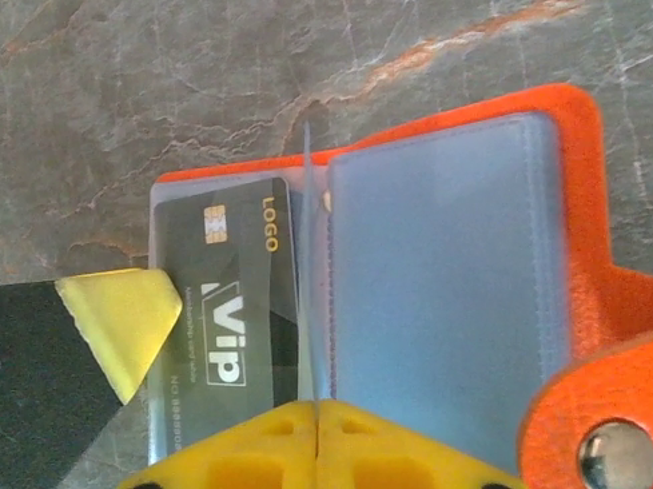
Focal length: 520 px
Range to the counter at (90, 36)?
20.3 cm
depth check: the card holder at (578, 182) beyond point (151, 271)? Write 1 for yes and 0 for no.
0
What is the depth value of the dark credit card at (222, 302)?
15.2 cm
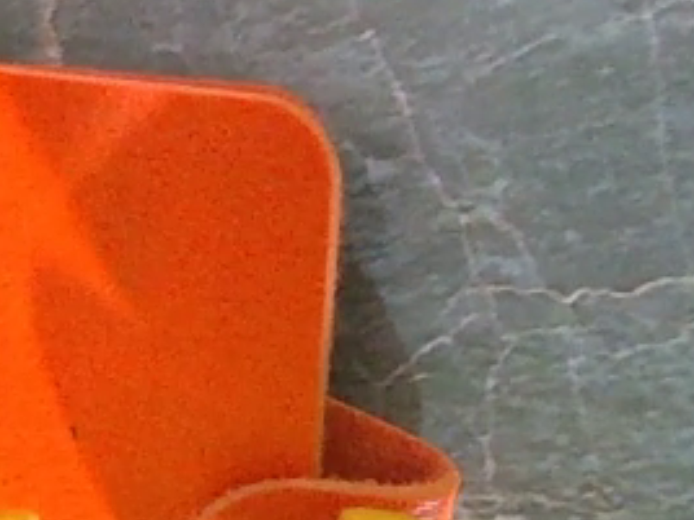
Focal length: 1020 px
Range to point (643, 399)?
9.8 cm
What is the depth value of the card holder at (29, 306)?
9.6 cm
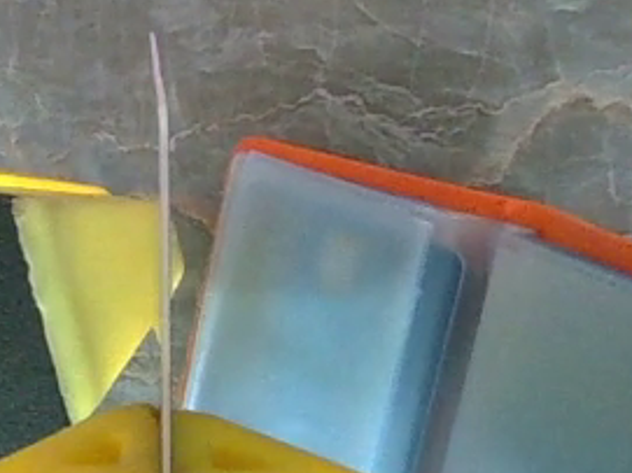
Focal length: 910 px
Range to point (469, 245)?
16.9 cm
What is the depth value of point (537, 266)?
15.9 cm
